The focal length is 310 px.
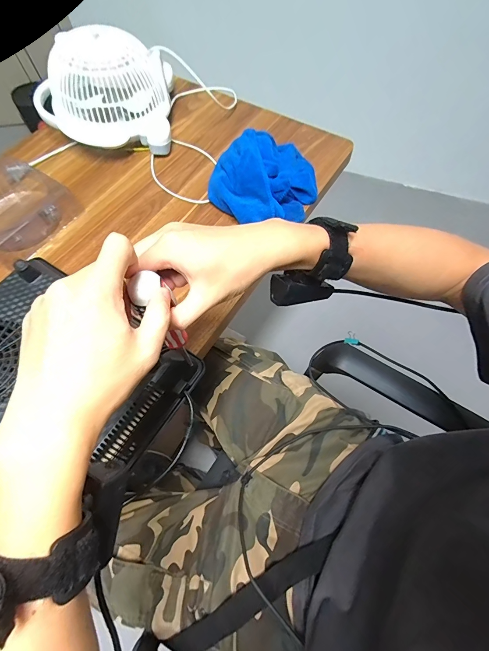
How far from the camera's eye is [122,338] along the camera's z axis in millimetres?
206

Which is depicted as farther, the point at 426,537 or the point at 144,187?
the point at 144,187

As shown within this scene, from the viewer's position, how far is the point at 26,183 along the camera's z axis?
610mm

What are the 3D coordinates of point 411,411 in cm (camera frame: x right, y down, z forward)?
(26.5, 13.7, 49.9)

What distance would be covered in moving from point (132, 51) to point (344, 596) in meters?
0.902

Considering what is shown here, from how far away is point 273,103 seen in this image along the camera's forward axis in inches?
28.75

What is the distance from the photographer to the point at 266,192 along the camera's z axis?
0.522 metres

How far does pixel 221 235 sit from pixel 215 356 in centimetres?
39.3

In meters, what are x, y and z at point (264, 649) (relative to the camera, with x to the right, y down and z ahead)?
(0.026, 0.407, 0.396)

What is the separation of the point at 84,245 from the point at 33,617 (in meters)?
0.506

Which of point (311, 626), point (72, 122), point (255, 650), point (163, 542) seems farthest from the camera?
point (72, 122)

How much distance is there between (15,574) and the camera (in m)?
0.164

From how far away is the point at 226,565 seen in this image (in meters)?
0.458

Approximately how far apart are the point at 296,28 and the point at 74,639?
84.4cm

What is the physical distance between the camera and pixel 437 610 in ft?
0.762

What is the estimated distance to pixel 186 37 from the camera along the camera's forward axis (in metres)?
0.740

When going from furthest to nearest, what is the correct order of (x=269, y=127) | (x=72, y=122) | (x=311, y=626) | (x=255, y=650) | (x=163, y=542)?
(x=269, y=127)
(x=72, y=122)
(x=163, y=542)
(x=255, y=650)
(x=311, y=626)

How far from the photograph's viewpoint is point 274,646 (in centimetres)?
39.7

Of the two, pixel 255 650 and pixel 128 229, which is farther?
pixel 128 229

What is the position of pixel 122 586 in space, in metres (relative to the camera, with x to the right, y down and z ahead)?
(-0.179, 0.382, 0.461)

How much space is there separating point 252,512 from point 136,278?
412 millimetres

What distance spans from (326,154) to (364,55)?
0.579 ft

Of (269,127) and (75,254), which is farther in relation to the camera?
(269,127)
